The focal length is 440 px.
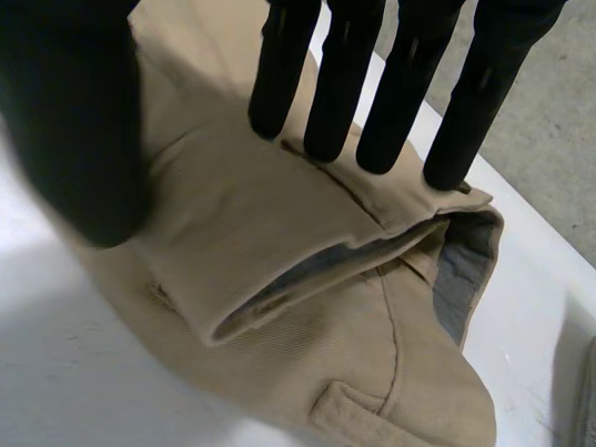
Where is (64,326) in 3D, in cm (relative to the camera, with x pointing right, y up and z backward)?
(-6.7, -3.0, -12.3)

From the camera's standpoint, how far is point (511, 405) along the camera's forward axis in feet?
0.74

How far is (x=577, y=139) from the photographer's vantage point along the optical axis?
523 mm

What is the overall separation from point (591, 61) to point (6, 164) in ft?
1.91

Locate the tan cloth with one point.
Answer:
(269, 230)

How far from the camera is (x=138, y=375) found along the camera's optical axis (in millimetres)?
126

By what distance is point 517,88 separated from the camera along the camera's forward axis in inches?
21.41

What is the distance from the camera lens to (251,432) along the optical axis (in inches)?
5.30

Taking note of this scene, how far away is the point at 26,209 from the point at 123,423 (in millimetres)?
76

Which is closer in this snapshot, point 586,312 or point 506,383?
point 506,383

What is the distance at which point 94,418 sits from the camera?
0.11 m

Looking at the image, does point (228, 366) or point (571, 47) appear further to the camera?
point (571, 47)

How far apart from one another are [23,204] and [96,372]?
0.202 ft

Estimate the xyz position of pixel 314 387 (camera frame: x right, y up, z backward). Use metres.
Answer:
(0.006, -0.056, -0.150)

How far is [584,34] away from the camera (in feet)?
1.63

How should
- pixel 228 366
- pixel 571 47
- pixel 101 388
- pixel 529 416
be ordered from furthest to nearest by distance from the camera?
pixel 571 47, pixel 529 416, pixel 228 366, pixel 101 388

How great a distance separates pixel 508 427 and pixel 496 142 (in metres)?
0.44

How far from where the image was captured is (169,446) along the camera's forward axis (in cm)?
11.9
